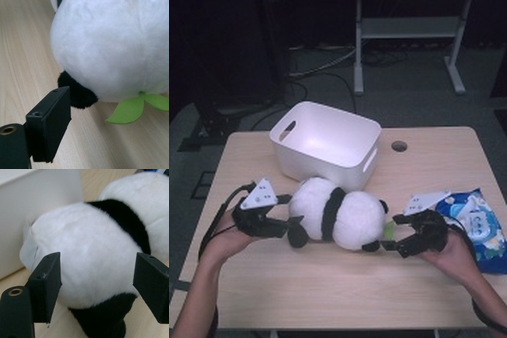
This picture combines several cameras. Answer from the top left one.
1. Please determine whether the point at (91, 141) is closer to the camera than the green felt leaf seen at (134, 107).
no
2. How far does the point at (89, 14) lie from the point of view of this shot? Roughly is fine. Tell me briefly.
Maybe 0.11 meters.
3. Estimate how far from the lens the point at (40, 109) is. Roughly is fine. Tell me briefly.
Roughly 0.07 meters from the viewpoint.
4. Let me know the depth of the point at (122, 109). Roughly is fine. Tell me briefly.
Around 0.13 meters.
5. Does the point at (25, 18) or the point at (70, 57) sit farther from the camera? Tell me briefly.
The point at (25, 18) lies farther out.
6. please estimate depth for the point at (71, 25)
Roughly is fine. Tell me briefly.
About 0.12 meters.
